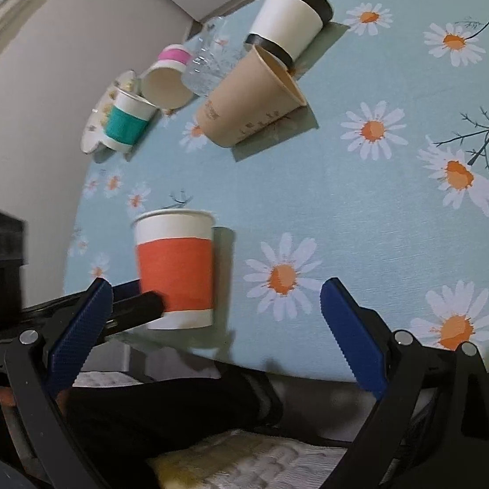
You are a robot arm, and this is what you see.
**Question:** If objects in the photo were listed from top to bottom, which of the orange-sleeved cup at pixel x=174, y=239 or the paper cup at pixel x=257, y=92 would come later?
**Answer:** the orange-sleeved cup

**Question:** If I'm facing the camera, should I look to my left or right of the orange-sleeved cup at pixel x=174, y=239 to find the paper cup at pixel x=257, y=92?
**Answer:** left

**Question:** Starting your eye at the paper cup at pixel x=257, y=92 in the image and moving it to the orange-sleeved cup at pixel x=174, y=239, does your gaze move left or right?
**Answer:** left

**Question:** Printing this photo line by line beginning at the top, would the orange-sleeved cup at pixel x=174, y=239 start printing earlier than the paper cup at pixel x=257, y=92?
**Answer:** no

